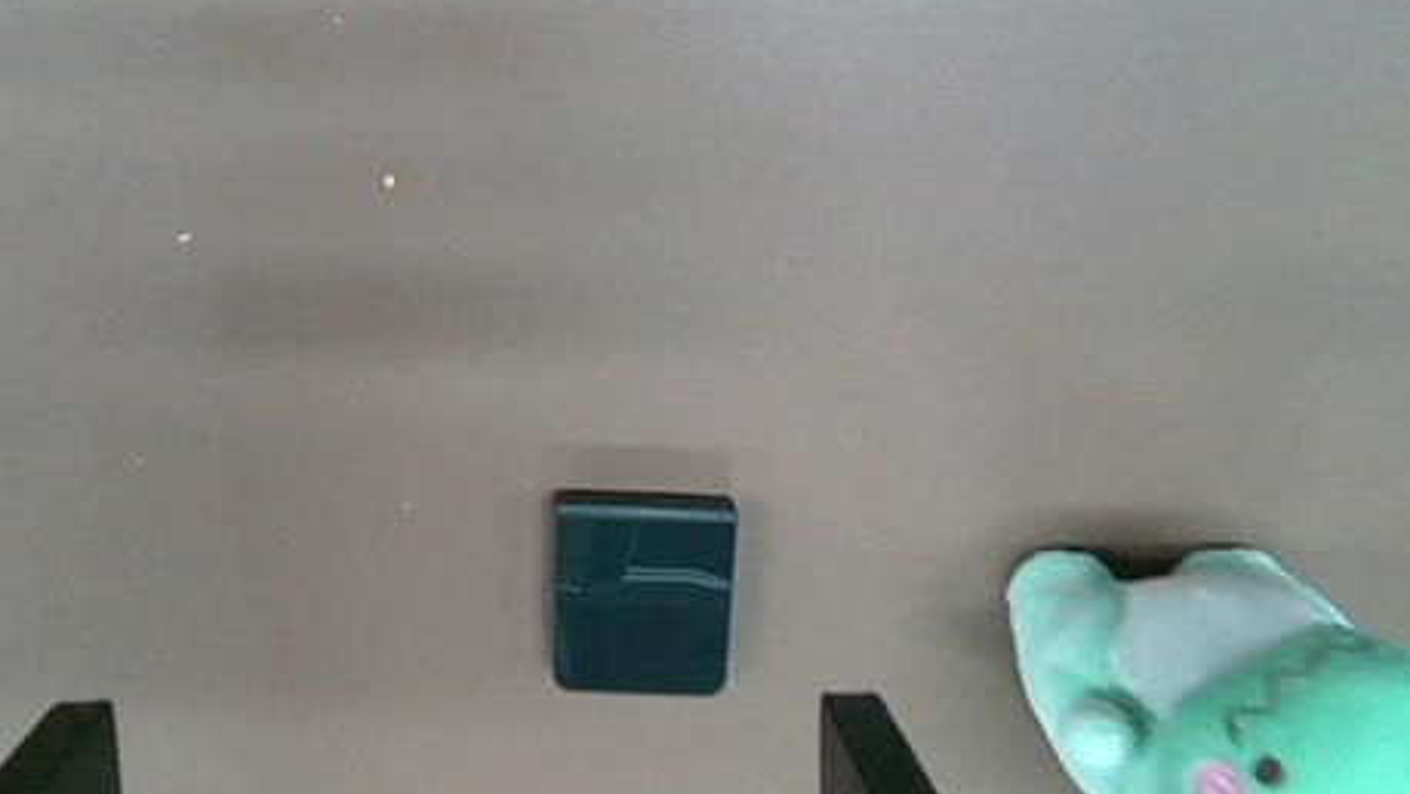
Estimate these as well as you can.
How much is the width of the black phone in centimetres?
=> about 7.1 cm
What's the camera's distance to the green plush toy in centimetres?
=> about 32.3 cm
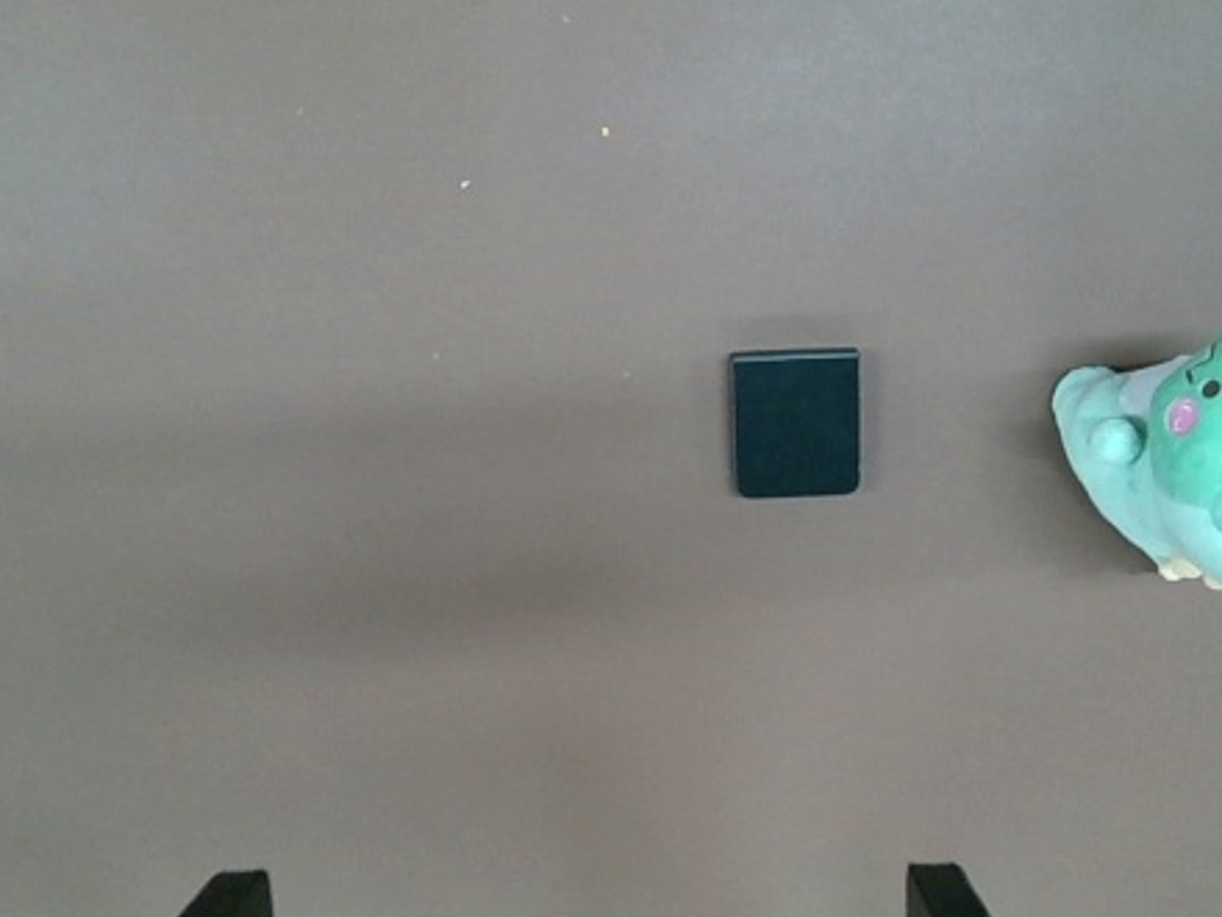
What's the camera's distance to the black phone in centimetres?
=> about 61.1 cm
